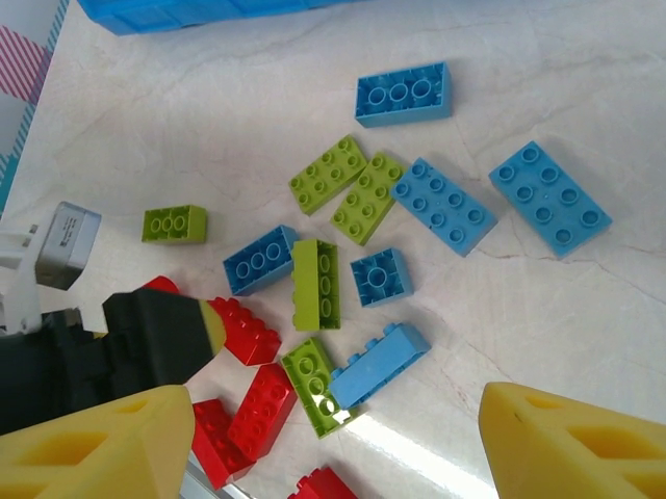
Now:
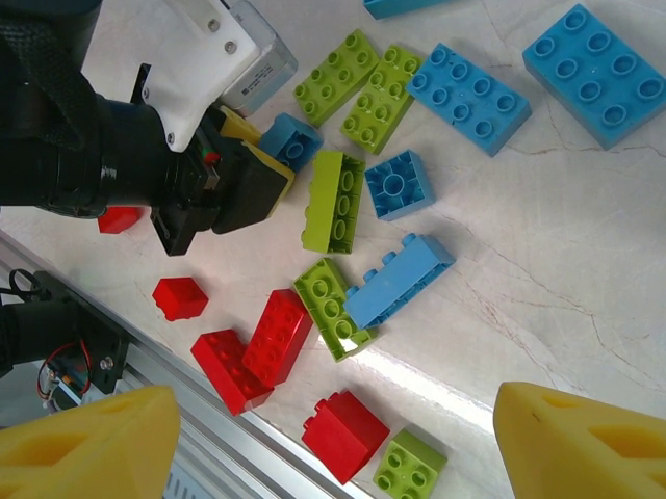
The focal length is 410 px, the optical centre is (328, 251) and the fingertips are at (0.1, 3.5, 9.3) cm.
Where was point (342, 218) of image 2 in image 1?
[327, 297]
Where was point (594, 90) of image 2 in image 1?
[547, 214]
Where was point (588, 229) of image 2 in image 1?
[546, 327]
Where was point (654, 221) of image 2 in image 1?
[600, 325]
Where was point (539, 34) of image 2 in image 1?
[502, 160]
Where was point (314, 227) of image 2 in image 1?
[303, 310]
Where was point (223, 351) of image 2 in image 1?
[208, 423]
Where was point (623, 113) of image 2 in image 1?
[570, 236]
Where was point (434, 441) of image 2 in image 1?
out of view
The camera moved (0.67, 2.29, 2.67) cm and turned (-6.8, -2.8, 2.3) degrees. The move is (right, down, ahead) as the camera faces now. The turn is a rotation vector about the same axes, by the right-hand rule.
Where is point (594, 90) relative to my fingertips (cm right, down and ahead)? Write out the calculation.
Match in image 1: (547, 214)
Lens distortion: small
Without the rotation = (547, 214) rotated by (6.8, 2.8, -2.3) degrees = (575, 153)
Shift in y = 153 - 90 = 63 px
Pixels from centre = 153 - 251 = -98 px
Depth = (focal length * move down - pixels from centre * move ahead) / shift = (410 * 2.29 - (-98) * 2.67) / 63 = (938.9 - (-261.66)) / 63 = 1200.56 / 63 = 19.1 cm
Right of the camera ~ 12.6 cm
Down from the camera ~ -7.5 cm
From the fingertips = (right, down, depth) - fingertips = (12.6, -7.5, 19.1) - (0.1, 3.5, 9.3) = (12.5, -11.0, 9.8) cm
Would closing now pinch that exact spot? no
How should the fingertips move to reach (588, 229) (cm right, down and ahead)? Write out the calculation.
Match in image 1: (546, 327)
Lens distortion: small
Without the rotation = (546, 327) rotated by (6.8, 2.8, -2.3) degrees = (571, 270)
Shift in y = 270 - 229 = 41 px
Pixels from centre = 270 - 251 = 19 px
Depth = (focal length * move down - pixels from centre * move ahead) / shift = (410 * 2.29 - 19 * 2.67) / 41 = (938.9 - 50.73) / 41 = 888.17 / 41 = 21.7 cm
Right of the camera = (x - centre x) * depth / focal length = (588 - 328) * 21.7 / 410 = 13.8 cm
Down from the camera = (y - centre y) * depth / focal length = (229 - 251) * 21.7 / 410 = -1.2 cm
From the fingertips = (right, down, depth) - fingertips = (13.8, -1.2, 21.7) - (0.1, 3.5, 9.3) = (13.7, -4.7, 12.4) cm
Would closing now pinch that exact spot? no
